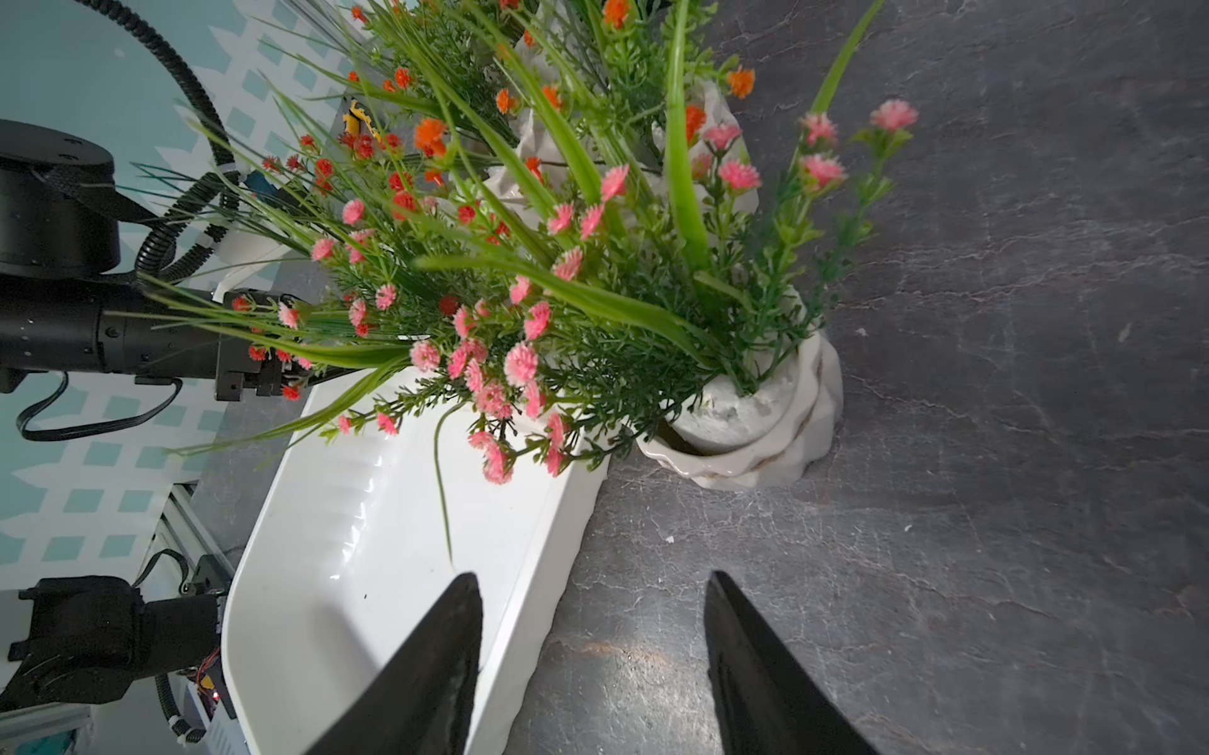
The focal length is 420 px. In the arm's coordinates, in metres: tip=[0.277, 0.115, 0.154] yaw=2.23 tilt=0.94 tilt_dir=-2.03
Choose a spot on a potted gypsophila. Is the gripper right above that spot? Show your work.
Potted gypsophila: at (585, 300)
Where the gripper would land: (744, 569)
Gap right in the picture ≈ 0.001 m
Gap up in the picture ≈ 0.069 m
Picture right, in the arm's axes = (cos(yaw), sin(yaw)) = (cos(2.23), sin(2.23)) = (-0.612, 0.790)
Picture up, in the arm's axes = (-sin(yaw), cos(yaw)) = (-0.790, -0.612)
Move = gap right × picture right + gap up × picture up = 0.001 × (-0.612, 0.790) + 0.069 × (-0.790, -0.612) = (-0.055, -0.041) m
Target = tip + move = (0.277, 0.115) + (-0.055, -0.041) = (0.222, 0.074) m
Distance to move = √((-0.055)² + (-0.041)²) = 0.069 m
Lined up (within 0.02 m)? 0.069 ≥ 0.02, so no
